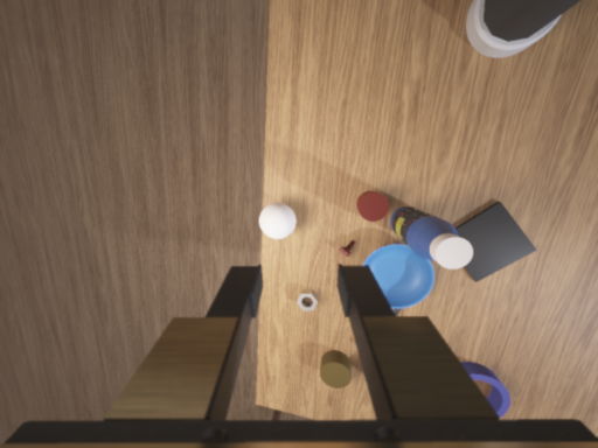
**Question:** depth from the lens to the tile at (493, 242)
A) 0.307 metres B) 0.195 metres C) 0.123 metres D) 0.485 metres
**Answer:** A

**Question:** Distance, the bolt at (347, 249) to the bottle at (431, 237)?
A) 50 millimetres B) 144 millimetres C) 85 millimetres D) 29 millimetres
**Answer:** B

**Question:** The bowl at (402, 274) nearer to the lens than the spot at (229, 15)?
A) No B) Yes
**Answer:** B

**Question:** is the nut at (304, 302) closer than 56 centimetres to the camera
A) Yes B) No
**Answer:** A

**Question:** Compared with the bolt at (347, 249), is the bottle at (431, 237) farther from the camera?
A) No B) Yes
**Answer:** A

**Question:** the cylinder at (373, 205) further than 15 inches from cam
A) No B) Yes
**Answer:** A

